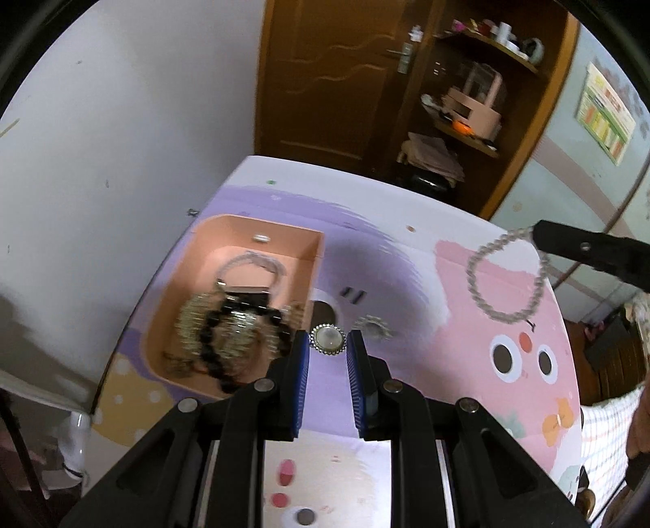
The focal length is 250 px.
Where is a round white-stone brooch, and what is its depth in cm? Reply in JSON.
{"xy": [327, 340], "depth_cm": 13.2}
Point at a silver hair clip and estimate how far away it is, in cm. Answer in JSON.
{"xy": [372, 326], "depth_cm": 25.5}
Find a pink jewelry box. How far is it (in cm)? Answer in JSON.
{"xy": [225, 257], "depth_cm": 27.1}
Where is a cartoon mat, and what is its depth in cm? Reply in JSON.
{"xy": [508, 366], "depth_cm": 24.7}
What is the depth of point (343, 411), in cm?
19.8
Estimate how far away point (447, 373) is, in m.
0.233
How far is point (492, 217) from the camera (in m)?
0.868
